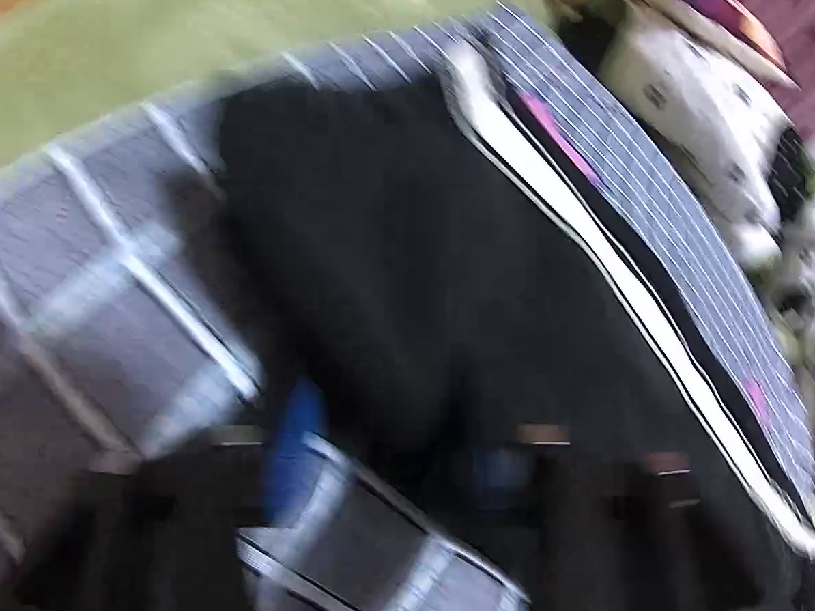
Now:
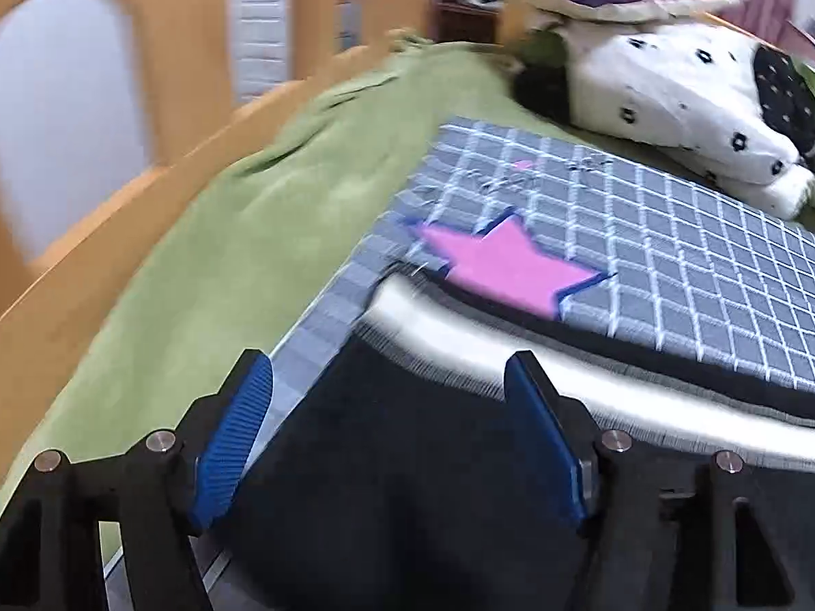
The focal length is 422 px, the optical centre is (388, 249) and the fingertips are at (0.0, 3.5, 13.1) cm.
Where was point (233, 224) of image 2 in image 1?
out of view
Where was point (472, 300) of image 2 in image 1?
[525, 117]
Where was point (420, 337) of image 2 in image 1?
[474, 112]
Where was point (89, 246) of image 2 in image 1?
out of view
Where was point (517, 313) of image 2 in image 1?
[554, 150]
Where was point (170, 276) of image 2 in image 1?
out of view
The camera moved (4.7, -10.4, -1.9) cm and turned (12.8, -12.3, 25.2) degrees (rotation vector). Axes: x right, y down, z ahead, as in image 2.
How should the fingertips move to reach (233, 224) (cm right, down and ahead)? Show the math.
Match in image 1: out of view, so can't triangulate
Depth ≈ 33.9 cm
Right of the camera ≈ -13.1 cm
Down from the camera ≈ -2.2 cm
From the fingertips = (right, down, depth) − fingertips = (-13.1, -2.2, 33.9) − (0.0, 3.5, 13.1) = (-13.1, -5.7, 20.8) cm
Between the fingers? no
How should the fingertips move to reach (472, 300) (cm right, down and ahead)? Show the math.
Match in image 1: (525, 117)
Lens distortion: too large to triangulate
Depth ≈ 26.3 cm
Right of the camera = (x − centre x) × depth ÷ focal length = (472 − 388) × 26.3 ÷ 422 = 5.2 cm
Down from the camera = (y − centre y) × depth ÷ focal length = (300 − 249) × 26.3 ÷ 422 = 3.2 cm
From the fingertips = (right, down, depth) − fingertips = (5.2, 3.2, 26.3) − (0.0, 3.5, 13.1) = (5.2, -0.3, 13.2) cm
Between the fingers? no
